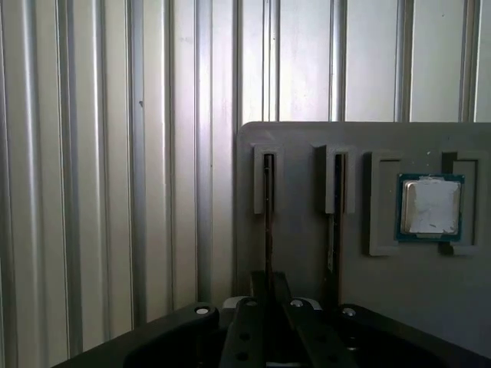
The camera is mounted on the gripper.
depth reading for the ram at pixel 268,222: 16.6 cm
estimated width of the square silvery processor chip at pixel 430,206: 3.4 cm
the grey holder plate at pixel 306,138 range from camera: 16.9 cm
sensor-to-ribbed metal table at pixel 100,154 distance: 17.8 cm
